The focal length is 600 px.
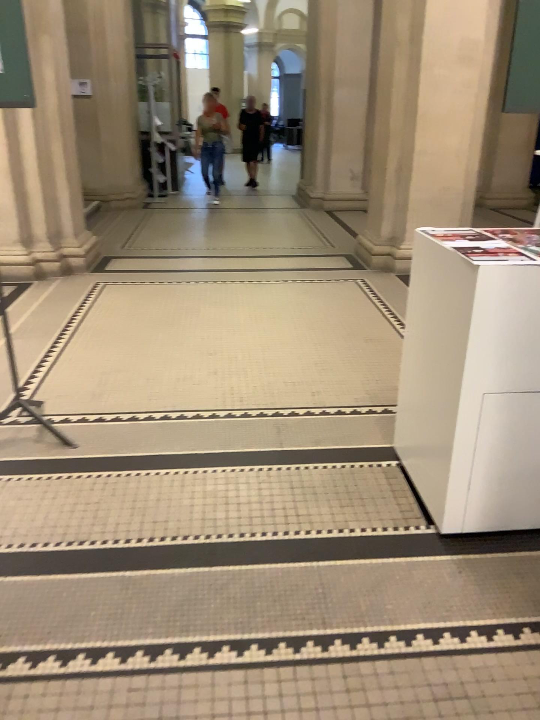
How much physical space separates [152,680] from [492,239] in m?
1.76

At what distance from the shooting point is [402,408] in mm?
2398

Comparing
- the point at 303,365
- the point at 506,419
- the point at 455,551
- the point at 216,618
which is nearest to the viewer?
the point at 216,618

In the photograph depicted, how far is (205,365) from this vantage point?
3562 mm

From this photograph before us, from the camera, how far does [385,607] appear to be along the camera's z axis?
71.5 inches

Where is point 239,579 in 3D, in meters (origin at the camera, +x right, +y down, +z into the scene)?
(-0.10, 0.74, 1.94)

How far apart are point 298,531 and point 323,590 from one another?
0.30 m

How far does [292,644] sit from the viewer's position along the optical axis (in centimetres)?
169

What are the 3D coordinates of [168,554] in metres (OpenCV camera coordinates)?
(-0.34, 0.69, 2.04)

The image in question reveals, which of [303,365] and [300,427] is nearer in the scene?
[300,427]

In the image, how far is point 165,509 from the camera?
2.27 meters

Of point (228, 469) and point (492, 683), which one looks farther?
point (228, 469)

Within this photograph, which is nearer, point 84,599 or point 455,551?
point 84,599

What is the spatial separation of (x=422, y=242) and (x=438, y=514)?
0.96 metres

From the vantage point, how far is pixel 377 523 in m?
2.20

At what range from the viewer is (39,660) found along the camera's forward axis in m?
1.63

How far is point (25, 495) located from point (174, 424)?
30.4 inches

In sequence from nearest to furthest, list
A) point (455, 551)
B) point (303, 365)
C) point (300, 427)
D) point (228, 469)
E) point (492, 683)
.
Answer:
point (492, 683) → point (455, 551) → point (228, 469) → point (300, 427) → point (303, 365)

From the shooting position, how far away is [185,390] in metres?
3.24

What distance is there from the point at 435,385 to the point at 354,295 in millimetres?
2898

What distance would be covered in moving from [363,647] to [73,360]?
99.0 inches

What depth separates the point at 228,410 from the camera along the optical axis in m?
3.03

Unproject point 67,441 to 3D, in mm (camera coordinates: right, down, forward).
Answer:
(-921, 409, 2729)
